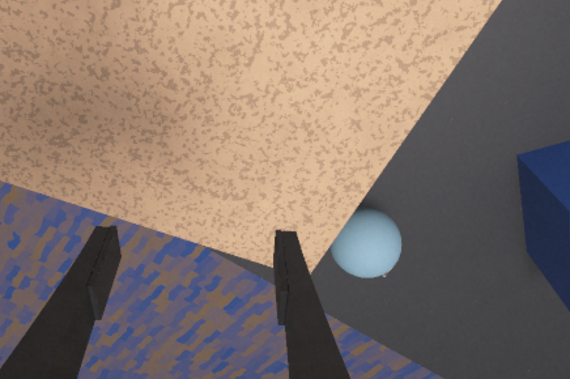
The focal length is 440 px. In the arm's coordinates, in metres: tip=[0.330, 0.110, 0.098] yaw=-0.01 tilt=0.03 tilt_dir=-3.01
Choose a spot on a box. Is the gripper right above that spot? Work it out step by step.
Box: at (222, 29)
Where the gripper would land: (225, 69)
Offset right in the image ≈ -0.001 m
Offset up in the image ≈ 0.020 m
Image right, in the arm's axes = (cos(yaw), sin(yaw)) = (cos(-0.01), sin(-0.01)) = (1.000, -0.010)
Image up, in the arm's axes = (-sin(yaw), cos(yaw)) = (0.010, 1.000)
Move = offset right * image right + offset up * image up = -0.001 * (1.000, -0.010) + 0.020 * (0.010, 1.000) = (-0.001, 0.020) m
New position = tip + move = (0.330, 0.110) + (-0.001, 0.020) = (0.329, 0.130) m
Length of the move = sqrt((-0.001)^2 + 0.020^2) = 0.02002 m
Lined up (within 0.02 m)? 0.02002 >= 0.02, so no
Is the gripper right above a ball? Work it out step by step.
Ball: at (368, 243)
Where the gripper would land: (225, 69)
Offset right in the image ≈ 0.105 m
Offset up in the image ≈ -0.154 m
Image right, in the arm's axes = (cos(yaw), sin(yaw)) = (cos(-0.01), sin(-0.01)) = (1.000, -0.010)
Image up, in the arm's axes = (-sin(yaw), cos(yaw)) = (0.010, 1.000)
Move = offset right * image right + offset up * image up = 0.105 * (1.000, -0.010) + (-0.154) * (0.010, 1.000) = (0.103, -0.155) m
New position = tip + move = (0.330, 0.110) + (0.103, -0.155) = (0.433, -0.045) m
Length of the move = sqrt(0.103^2 + (-0.155)^2) = 0.186 m
Lined up (within 0.02 m)? 0.186 >= 0.02, so no
